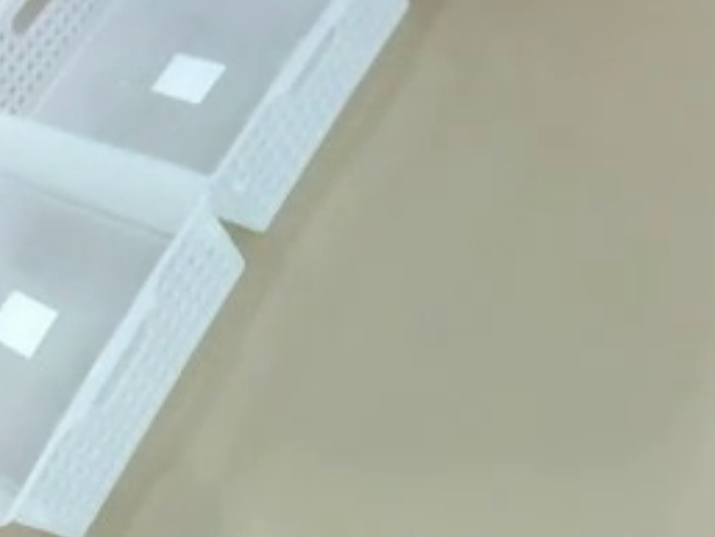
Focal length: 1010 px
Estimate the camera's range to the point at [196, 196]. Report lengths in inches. Around 22.0 in
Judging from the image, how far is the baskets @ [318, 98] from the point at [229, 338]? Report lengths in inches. Around 6.1 in
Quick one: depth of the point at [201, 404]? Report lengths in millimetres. Around 569 mm
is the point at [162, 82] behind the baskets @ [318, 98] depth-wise Yep
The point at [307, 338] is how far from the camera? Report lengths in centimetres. Around 56.6 cm
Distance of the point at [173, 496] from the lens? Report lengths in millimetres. Around 546 mm
